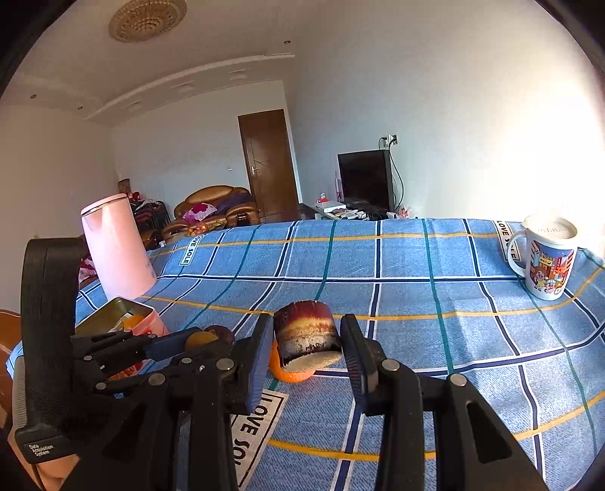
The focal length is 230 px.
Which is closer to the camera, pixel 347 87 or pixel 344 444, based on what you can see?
pixel 344 444

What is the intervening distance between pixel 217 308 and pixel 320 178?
10.500 feet

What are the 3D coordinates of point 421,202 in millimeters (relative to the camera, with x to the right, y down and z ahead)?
(779, -389, 1390)

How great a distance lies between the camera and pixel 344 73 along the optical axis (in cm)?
165.9

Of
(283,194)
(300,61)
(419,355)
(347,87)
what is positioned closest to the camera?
(419,355)

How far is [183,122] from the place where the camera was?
10.818 ft

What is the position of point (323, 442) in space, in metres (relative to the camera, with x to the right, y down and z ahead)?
(0.013, 0.131, 0.128)

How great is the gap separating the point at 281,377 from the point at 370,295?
0.161 m

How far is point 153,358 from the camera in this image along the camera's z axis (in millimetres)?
138

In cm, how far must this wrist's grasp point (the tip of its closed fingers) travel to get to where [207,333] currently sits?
9.4

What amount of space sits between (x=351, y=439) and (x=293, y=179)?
4.605 m

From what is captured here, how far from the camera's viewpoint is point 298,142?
12.262 feet

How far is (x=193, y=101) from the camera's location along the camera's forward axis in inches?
125.95

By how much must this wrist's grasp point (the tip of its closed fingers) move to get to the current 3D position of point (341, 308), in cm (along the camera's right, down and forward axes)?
(4.2, 2.2, 14.5)

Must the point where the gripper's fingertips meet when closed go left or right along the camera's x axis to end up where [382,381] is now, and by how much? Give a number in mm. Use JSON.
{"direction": "right", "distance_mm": 26}

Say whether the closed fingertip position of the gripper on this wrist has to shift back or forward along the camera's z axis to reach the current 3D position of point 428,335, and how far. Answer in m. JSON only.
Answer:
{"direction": "forward", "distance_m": 0.074}

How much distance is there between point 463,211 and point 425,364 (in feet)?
4.057

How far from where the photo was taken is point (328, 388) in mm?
175

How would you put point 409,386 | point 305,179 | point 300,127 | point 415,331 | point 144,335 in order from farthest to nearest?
1. point 305,179
2. point 300,127
3. point 415,331
4. point 144,335
5. point 409,386

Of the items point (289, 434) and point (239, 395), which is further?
point (289, 434)

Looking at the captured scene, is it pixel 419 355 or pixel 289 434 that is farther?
pixel 419 355

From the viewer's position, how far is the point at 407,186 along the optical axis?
58.14 inches

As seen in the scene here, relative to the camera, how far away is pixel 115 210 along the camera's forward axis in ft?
1.099

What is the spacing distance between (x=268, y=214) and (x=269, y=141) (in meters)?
1.437

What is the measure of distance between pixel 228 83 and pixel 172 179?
207.8cm

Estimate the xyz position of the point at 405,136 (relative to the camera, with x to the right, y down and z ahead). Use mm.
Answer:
(682, -842, 1314)

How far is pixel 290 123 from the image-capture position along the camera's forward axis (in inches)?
151.58
